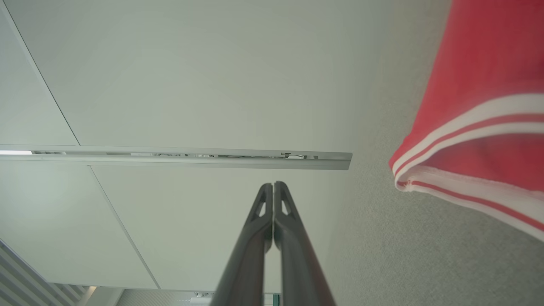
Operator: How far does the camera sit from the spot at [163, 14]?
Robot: 53.4 centimeters
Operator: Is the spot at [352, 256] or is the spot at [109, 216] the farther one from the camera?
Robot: The spot at [109, 216]
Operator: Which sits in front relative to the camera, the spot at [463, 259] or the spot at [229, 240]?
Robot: The spot at [463, 259]
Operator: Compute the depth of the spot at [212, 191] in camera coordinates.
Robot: 87.0 centimeters
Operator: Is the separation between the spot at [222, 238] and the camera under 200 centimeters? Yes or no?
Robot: Yes
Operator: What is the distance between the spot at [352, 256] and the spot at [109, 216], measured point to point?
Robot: 112.9 centimeters
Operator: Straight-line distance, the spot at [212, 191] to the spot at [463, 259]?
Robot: 81.6 centimeters
